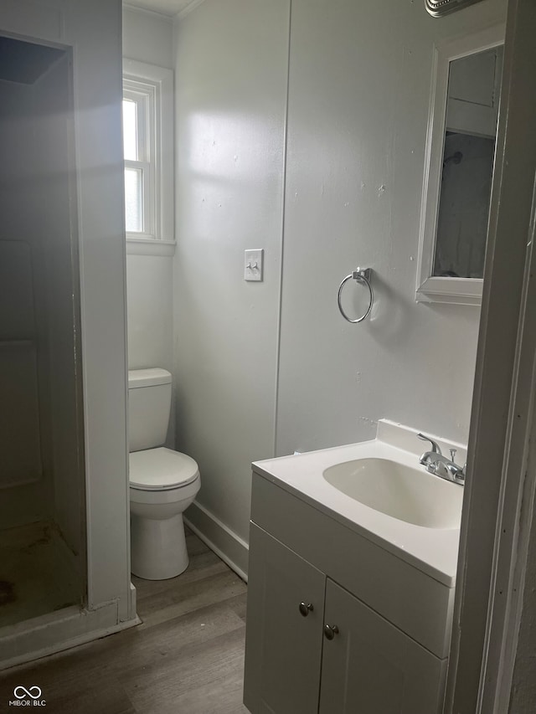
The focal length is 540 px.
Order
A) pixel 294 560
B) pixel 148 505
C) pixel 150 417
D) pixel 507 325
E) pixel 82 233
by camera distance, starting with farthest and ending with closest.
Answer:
pixel 150 417 → pixel 148 505 → pixel 82 233 → pixel 294 560 → pixel 507 325

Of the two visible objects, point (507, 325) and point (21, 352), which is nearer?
point (507, 325)

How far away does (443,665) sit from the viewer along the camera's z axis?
984mm

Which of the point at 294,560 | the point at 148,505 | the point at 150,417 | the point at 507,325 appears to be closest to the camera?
the point at 507,325

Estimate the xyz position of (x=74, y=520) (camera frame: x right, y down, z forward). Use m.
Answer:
(-0.83, 0.70, 2.33)

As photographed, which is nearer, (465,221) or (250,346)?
(465,221)

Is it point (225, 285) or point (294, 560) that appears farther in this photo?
point (225, 285)

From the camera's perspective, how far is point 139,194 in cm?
292

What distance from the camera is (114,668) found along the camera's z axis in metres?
1.90

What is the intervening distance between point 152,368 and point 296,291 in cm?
119

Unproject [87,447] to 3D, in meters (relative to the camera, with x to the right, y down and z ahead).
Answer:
(-0.65, 0.33, 1.97)

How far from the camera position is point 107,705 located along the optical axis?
173 cm

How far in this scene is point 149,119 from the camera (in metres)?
2.84

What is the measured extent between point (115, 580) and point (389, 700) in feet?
4.30

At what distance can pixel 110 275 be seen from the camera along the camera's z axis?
6.32ft

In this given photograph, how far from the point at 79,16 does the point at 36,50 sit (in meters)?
0.30

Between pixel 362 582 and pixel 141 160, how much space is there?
246 cm

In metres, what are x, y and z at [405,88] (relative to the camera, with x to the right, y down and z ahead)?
(0.39, -0.77, 1.55)

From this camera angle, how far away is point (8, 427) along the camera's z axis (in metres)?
2.74

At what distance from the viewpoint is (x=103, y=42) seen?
1808 mm

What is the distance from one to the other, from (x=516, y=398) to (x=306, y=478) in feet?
3.04

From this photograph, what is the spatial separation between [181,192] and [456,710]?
2.66m

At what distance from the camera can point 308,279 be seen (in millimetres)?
1999
